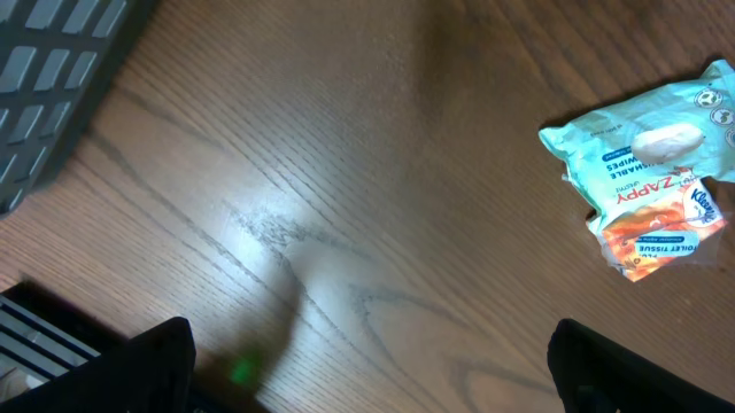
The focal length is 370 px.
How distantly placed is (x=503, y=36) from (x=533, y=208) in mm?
129

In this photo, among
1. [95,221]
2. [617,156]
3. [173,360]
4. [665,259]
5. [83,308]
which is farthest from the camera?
[83,308]

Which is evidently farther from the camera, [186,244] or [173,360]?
[186,244]

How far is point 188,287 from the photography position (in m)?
0.318

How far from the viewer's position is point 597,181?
0.813ft

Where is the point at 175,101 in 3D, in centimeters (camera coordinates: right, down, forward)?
(-14.6, -7.9, 27.5)

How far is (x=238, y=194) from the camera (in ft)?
0.963

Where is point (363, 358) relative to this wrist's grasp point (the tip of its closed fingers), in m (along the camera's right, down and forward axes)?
(-0.007, 0.102, 0.237)

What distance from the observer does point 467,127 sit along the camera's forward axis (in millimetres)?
274

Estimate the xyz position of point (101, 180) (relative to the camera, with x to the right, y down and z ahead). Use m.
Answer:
(-0.215, -0.021, 0.293)

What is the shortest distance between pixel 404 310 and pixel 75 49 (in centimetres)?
28.9

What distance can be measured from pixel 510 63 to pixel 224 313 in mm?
305

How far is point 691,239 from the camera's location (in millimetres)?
260

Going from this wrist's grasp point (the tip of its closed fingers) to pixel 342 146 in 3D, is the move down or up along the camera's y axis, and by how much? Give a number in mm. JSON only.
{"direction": "up", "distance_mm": 80}

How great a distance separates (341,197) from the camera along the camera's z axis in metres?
0.292

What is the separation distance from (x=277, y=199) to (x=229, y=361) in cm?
16.4

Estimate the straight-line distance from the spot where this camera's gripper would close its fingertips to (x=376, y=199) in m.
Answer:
0.200

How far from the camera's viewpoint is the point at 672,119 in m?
0.243

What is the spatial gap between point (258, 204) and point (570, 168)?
9.13 inches

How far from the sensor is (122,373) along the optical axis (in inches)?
2.74

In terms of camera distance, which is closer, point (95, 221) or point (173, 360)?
point (173, 360)

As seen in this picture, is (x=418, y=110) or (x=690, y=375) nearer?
(x=418, y=110)

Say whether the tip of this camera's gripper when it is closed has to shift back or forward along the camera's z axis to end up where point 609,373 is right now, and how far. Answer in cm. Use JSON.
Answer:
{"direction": "back", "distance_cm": 2.3}

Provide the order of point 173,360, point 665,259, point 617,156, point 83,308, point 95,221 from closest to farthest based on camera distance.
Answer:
point 173,360, point 617,156, point 665,259, point 95,221, point 83,308

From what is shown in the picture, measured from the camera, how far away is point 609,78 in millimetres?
262

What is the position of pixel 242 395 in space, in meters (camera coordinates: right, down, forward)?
(-0.122, 0.177, 0.349)

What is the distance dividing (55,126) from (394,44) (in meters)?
0.236
